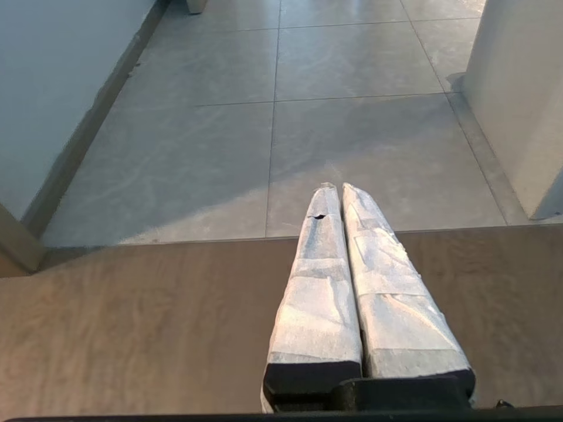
- the surface at (x=261, y=95) camera depth: 1.42 m
- the surface at (x=69, y=197)-to-surface at (x=365, y=97) depth gap: 0.22 m
- extra camera distance the surface at (x=244, y=77) compared to the surface at (x=44, y=220): 0.47 m
- the surface at (x=414, y=43) depth: 1.60 m
- camera depth of the surface at (x=379, y=16): 1.81 m
- distance from the surface at (x=365, y=97) to the surface at (x=69, y=197): 1.00 m
